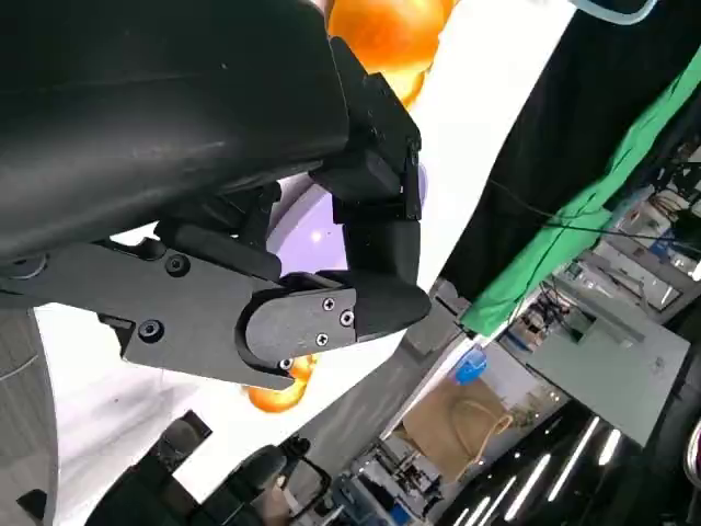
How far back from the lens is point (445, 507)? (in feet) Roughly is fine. 15 ft
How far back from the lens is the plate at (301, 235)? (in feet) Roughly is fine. 1 ft
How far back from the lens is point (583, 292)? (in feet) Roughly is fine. 5 ft
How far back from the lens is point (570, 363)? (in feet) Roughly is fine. 4 ft
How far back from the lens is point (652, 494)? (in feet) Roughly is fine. 11 ft
